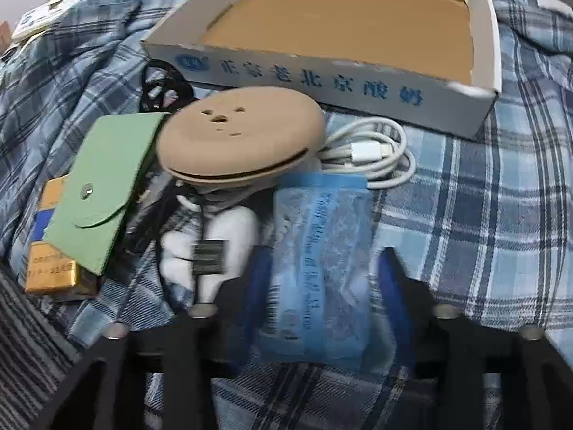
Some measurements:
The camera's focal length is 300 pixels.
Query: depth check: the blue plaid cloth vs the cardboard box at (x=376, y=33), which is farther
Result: The cardboard box
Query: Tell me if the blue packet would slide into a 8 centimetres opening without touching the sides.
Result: Yes
